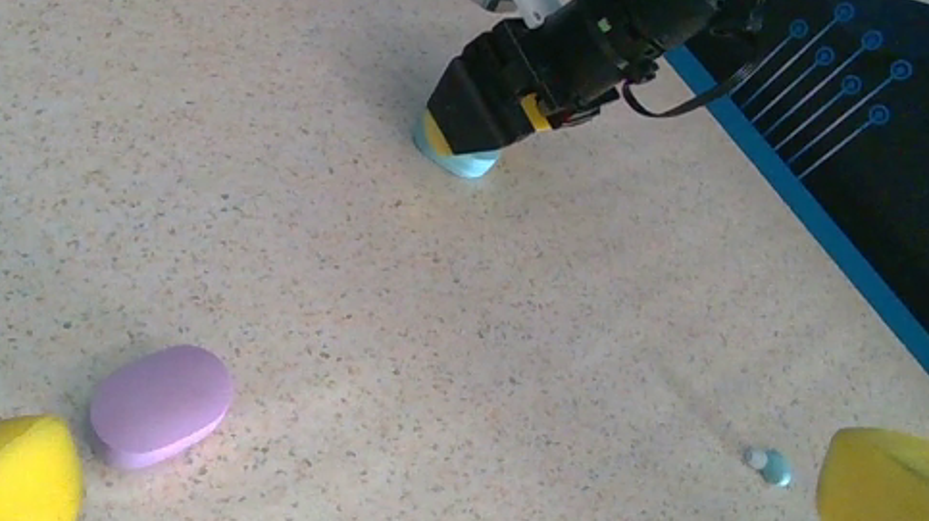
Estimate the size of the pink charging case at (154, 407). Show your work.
True span ≈ 5.8 cm
Edges: (95, 437), (228, 371)
Span in pixels = √((228 - 95)² + (437 - 371)²) = 148 px
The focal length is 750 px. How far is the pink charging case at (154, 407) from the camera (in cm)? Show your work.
Distance from the camera = focal length · true span / span in pixels = 750 · 5.8 / 148 = 29.4 cm
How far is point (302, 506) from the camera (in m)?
0.33
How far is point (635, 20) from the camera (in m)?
0.40
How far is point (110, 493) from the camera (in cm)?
30.3
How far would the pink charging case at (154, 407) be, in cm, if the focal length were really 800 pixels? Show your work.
Distance from the camera = focal length · true span / span in pixels = 800 · 5.8 / 148 = 31.4 cm
